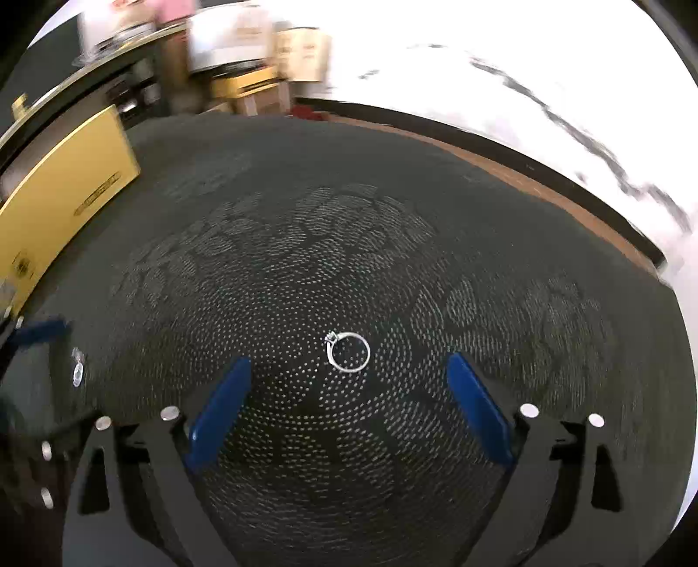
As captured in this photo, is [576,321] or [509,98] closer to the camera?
[576,321]

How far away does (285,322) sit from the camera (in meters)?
0.127

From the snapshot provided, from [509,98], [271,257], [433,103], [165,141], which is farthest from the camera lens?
[433,103]

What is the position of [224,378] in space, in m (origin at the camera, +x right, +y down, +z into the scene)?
(-0.049, 0.036, 0.091)

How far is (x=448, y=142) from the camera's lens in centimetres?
118.5

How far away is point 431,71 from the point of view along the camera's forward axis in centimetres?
93.7

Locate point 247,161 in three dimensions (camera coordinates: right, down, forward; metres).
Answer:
(-0.100, -0.119, 0.223)

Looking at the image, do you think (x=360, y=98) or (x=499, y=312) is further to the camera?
(x=360, y=98)

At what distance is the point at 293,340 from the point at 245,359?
2.4cm

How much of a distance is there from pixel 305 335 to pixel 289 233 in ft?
0.231

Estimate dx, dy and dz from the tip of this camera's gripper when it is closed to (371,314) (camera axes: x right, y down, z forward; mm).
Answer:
(9, -22, 0)

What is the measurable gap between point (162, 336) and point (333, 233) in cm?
12.0

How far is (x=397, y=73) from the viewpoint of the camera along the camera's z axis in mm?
1024

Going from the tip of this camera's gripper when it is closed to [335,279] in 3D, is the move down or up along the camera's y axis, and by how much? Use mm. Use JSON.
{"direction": "up", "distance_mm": 39}

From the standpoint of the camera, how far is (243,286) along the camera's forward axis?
0.455 ft

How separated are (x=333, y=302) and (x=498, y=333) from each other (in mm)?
88

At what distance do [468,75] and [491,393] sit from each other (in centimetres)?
136.8

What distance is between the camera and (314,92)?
133.1 cm

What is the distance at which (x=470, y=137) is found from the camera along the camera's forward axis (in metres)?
1.090

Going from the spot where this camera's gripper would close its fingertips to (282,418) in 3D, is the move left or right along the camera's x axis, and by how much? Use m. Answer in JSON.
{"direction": "left", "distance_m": 0.030}

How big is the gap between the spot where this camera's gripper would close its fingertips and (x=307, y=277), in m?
0.049

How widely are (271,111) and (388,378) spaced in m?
1.514

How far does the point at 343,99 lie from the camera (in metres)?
1.293

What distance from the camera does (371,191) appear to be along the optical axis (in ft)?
0.616

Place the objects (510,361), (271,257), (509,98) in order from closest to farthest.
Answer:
(510,361), (271,257), (509,98)

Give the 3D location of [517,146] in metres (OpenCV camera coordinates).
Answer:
(0.813, -0.676, 0.983)

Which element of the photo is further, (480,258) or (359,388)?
(480,258)
